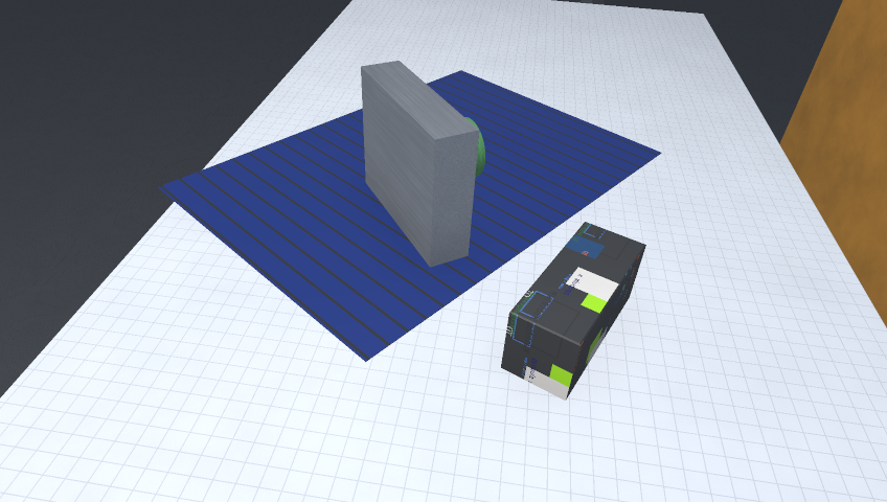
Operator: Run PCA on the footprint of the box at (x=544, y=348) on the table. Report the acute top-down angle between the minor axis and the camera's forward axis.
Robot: Roughly 57°.
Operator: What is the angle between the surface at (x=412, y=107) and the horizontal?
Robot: Roughly 1°.
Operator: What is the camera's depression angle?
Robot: Roughly 39°.
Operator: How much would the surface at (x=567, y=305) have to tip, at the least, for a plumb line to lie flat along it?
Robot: Roughly 90°.
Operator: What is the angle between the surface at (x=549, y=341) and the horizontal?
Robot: Roughly 90°.
